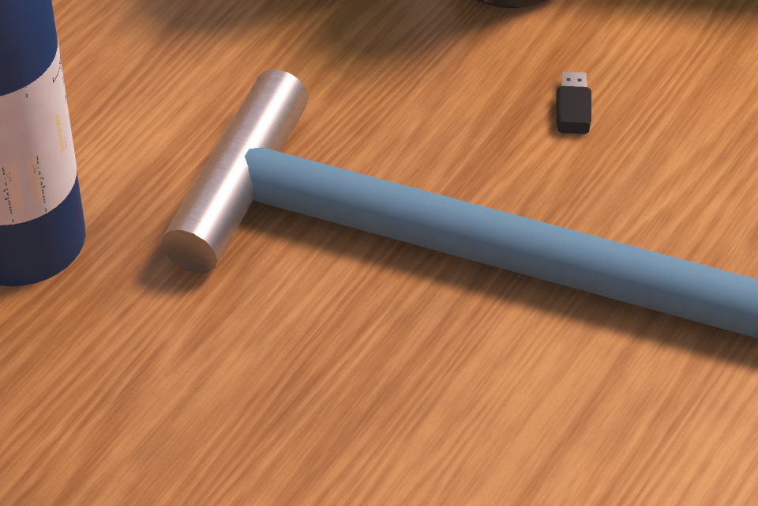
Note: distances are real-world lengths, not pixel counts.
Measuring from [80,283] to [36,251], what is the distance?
26 millimetres

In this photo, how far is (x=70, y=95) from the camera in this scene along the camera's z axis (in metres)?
1.032

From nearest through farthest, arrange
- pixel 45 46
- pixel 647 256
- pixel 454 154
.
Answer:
pixel 45 46
pixel 647 256
pixel 454 154

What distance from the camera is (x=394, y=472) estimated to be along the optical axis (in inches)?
34.69

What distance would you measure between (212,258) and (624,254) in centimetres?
18.1

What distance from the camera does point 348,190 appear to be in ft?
3.135

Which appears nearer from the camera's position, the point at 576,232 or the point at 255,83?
the point at 576,232

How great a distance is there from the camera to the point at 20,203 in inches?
35.91

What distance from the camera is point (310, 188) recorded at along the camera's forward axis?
3.146ft

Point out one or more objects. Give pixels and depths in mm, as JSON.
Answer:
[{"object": "hammer", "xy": [428, 221], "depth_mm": 946}]

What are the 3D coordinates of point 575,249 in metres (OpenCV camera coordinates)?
(0.086, -0.002, 0.931)

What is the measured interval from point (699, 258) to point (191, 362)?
9.18 inches

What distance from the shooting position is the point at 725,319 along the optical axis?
3.010 ft

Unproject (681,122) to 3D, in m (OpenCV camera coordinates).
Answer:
(0.145, -0.062, 1.019)

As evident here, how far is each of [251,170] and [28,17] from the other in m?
0.151

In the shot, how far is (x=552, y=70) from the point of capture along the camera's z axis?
1.044 metres

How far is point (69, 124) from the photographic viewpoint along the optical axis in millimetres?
917
